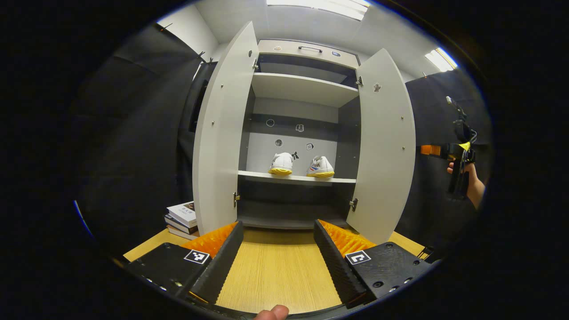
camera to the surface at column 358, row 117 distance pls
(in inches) 21 inches.
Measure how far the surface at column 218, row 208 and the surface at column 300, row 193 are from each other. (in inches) 20 inches.
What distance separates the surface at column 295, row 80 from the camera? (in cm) 50 centimetres.
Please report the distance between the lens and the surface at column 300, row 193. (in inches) 30 inches.
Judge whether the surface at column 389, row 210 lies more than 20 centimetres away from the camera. Yes.
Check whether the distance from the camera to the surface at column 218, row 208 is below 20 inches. Yes.
